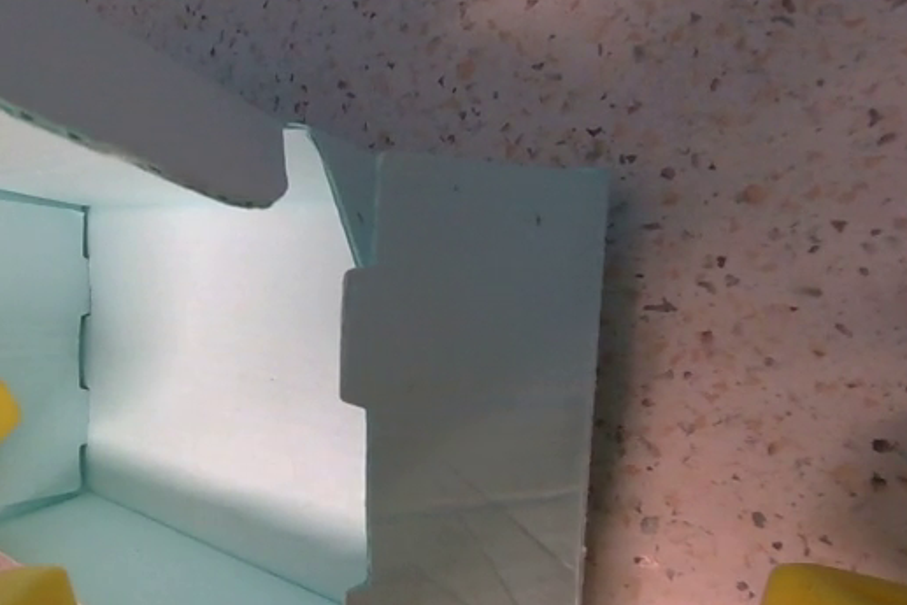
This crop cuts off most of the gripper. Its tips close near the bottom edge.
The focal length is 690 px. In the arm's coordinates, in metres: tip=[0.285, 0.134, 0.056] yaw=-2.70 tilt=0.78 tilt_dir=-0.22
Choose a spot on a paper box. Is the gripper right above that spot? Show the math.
Paper box: pixel (295, 456)
Where the gripper would land: (444, 586)
Error right in the picture ≈ -0.073 m
Error up in the picture ≈ 0.006 m
Picture right, in the arm's axes = (cos(yaw), sin(yaw)) = (cos(-2.70), sin(-2.70)) = (-0.904, -0.427)
Picture up, in the arm's axes = (-sin(yaw), cos(yaw)) = (0.427, -0.904)
Move = error right * picture right + error up * picture up = -0.073 * (-0.904, -0.427) + 0.006 * (0.427, -0.904) = (0.069, 0.026) m
Target = tip + move = (0.285, 0.134) + (0.069, 0.026) = (0.354, 0.160) m
Length of the move = sqrt(0.069^2 + 0.026^2) = 0.074 m
Lined up (within 0.02 m)? 0.074 >= 0.02, so no
